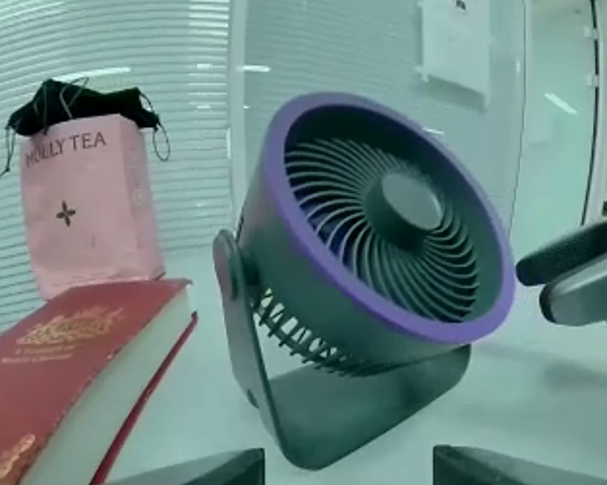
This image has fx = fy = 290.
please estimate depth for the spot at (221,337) 28.9cm.
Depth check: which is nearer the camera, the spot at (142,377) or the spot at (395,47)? The spot at (142,377).
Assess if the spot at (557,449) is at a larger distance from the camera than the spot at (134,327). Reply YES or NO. NO.
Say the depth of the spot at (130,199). 45.7cm.
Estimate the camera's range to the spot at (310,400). 17.6cm.
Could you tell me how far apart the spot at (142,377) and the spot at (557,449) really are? 29.6cm.
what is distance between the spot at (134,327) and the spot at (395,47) 97.7cm.
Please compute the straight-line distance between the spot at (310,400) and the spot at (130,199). 43.5cm.
